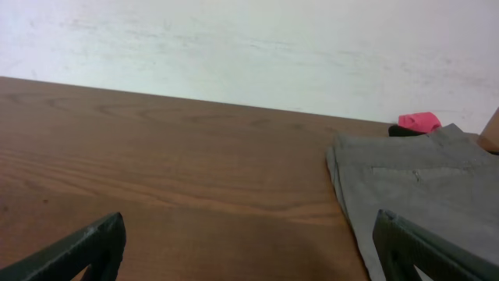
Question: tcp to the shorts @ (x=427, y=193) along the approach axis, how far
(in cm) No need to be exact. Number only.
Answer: 21

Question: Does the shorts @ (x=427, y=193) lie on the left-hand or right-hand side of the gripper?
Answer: right

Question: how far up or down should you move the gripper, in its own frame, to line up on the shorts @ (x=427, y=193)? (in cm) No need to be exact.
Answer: 14 down

